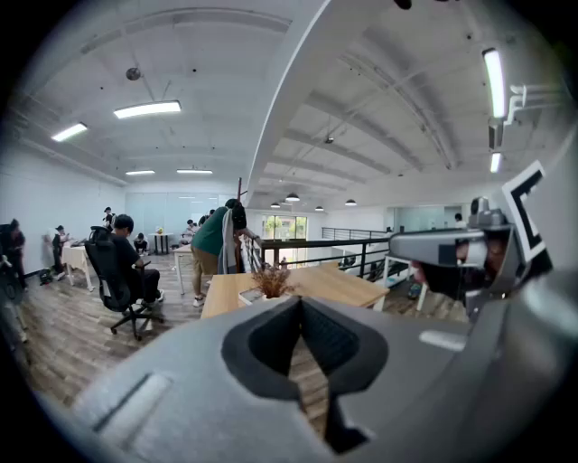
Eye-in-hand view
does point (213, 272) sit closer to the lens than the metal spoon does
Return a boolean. Not in this picture.
